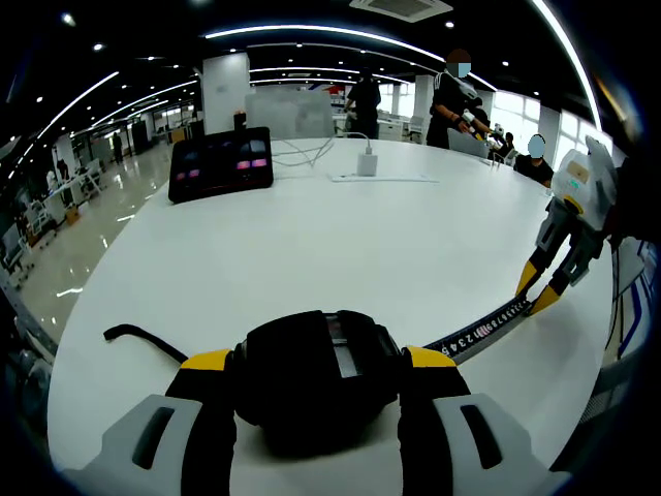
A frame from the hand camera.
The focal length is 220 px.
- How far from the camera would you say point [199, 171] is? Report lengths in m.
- 0.385 m
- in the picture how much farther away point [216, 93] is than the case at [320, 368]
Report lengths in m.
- 3.129 m
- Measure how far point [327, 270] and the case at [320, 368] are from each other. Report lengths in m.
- 0.168 m
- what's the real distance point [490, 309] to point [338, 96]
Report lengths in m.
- 6.235 m
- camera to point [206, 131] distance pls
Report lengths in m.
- 3.585 m
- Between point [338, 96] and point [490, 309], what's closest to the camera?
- point [490, 309]
